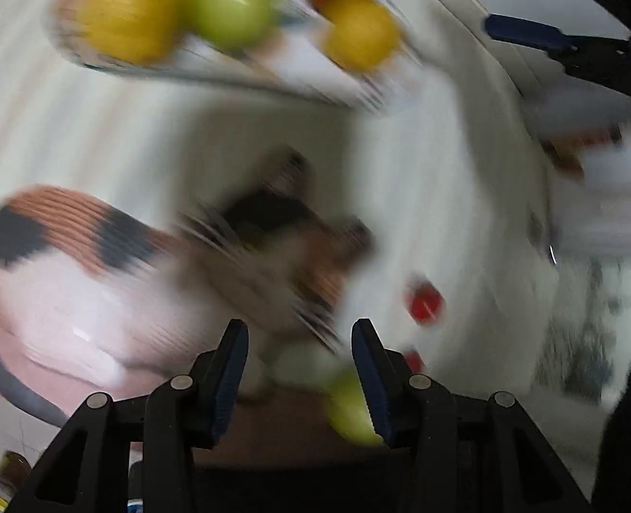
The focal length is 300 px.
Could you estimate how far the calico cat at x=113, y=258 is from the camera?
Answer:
approx. 0.137 m
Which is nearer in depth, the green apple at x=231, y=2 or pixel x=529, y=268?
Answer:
the green apple at x=231, y=2
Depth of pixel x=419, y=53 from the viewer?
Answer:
approx. 0.234 m
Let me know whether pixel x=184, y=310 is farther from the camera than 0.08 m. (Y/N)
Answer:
Y
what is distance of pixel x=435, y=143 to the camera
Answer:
approx. 0.243 m
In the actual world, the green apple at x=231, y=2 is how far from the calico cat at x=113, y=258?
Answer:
approx. 0.153 m
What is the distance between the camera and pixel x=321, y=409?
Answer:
approx. 0.204 m
